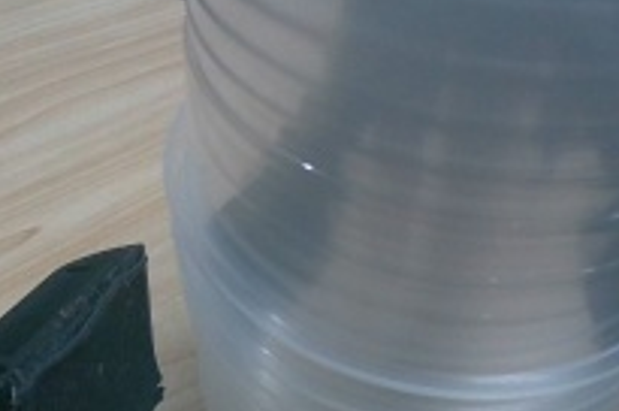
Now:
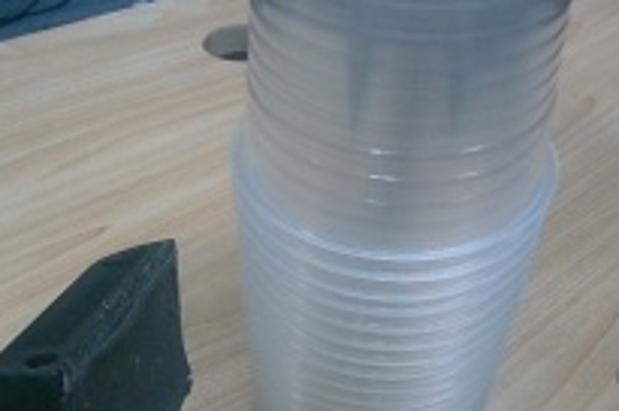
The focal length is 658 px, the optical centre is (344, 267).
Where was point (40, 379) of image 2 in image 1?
on the gripper
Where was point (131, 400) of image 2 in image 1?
on the gripper
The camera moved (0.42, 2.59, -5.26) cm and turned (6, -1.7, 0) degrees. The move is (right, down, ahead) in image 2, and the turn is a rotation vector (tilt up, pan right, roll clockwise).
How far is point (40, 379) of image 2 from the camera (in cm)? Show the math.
Same point in image 1: it moves with the camera, so can't triangulate
Depth ≈ 6.4 cm
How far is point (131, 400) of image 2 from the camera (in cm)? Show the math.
Same point in image 1: it moves with the camera, so can't triangulate
Depth ≈ 8.2 cm
